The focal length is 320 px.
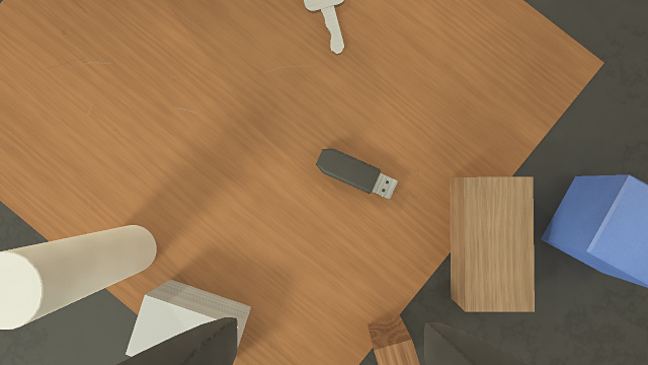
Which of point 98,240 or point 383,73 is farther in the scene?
point 383,73

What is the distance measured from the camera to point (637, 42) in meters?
0.195

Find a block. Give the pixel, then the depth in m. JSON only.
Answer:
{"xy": [392, 342], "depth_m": 0.169}

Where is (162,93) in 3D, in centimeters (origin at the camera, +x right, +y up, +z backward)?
(-10.1, 5.5, -20.2)

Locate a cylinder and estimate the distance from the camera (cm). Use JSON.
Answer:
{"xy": [68, 271], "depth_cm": 13.5}

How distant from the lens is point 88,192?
20.3 centimetres

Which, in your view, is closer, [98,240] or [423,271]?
[98,240]

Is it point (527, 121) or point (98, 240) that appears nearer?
point (98, 240)

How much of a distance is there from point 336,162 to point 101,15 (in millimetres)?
175

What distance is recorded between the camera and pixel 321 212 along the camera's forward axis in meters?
0.199

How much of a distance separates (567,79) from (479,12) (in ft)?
0.219

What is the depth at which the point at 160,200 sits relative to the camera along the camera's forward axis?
0.661 ft

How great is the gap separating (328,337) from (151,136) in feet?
0.545

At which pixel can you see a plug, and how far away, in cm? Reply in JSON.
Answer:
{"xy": [355, 172], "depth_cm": 18.8}

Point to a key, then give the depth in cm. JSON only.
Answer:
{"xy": [329, 20], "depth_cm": 19.6}

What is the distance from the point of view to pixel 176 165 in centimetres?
20.1

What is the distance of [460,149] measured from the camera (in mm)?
197

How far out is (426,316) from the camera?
19.8 cm

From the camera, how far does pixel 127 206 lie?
0.202 meters

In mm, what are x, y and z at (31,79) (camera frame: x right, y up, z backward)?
(-185, 65, -204)

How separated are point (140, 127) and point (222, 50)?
7.0 centimetres
